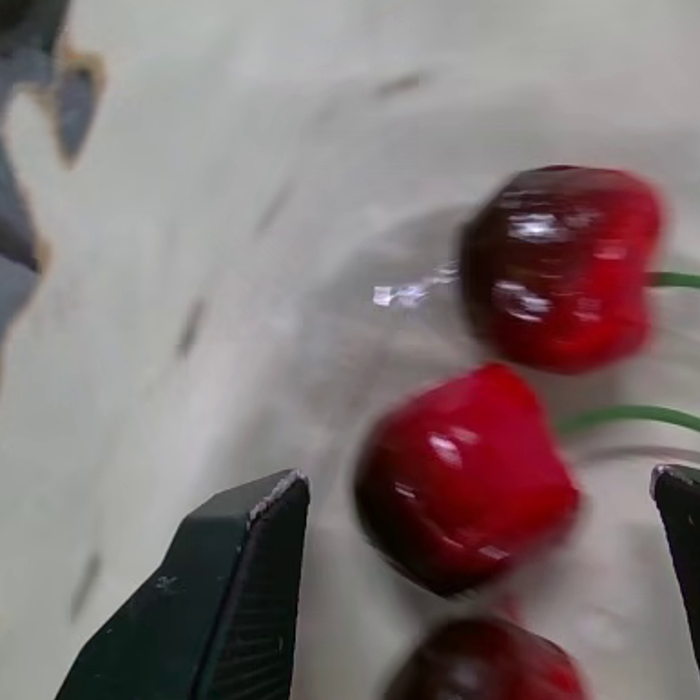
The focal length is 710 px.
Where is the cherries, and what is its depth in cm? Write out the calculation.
Position in the image: (463, 476)
Edge pixels: (366, 531), (551, 438)
Span in the image = sqrt((551 - 366)^2 + (531 - 438)^2) = 207 px
Actual span: about 2.9 cm
Depth = focal length * actual span / span in the image = 710 * 2.9 / 207 = 9.9 cm
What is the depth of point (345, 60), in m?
0.12
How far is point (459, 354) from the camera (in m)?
0.12
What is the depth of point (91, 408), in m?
0.12
